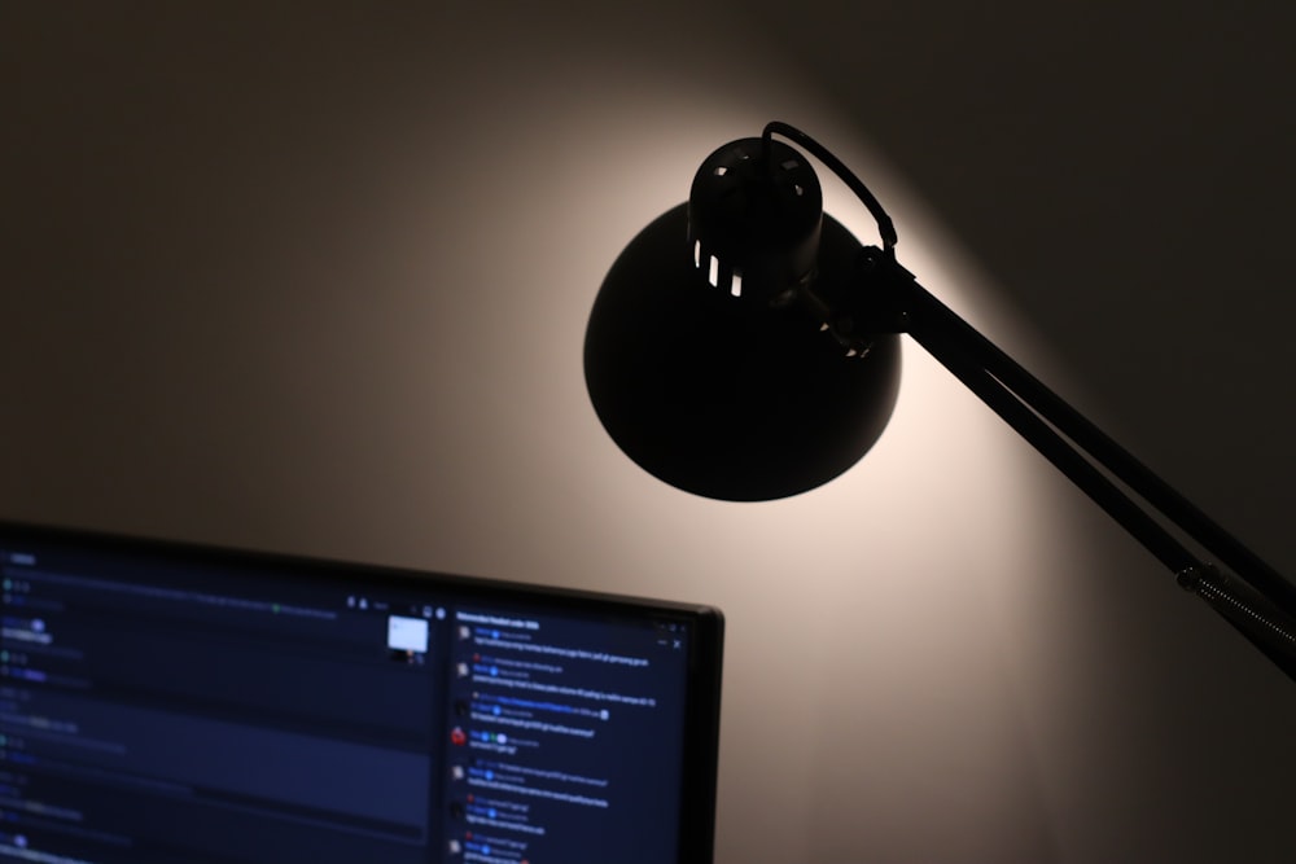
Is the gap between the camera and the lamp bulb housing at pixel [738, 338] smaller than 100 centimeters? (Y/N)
Y

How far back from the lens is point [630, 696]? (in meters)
Roughly 1.018 meters from the viewpoint.

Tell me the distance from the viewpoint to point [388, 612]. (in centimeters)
105.6 centimeters, roughly.

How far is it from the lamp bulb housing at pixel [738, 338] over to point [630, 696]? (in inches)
It comes to 12.8 inches.

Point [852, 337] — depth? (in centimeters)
That's 78.2 centimeters.

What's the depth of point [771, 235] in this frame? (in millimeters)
The camera is 743 millimeters from point [771, 235].

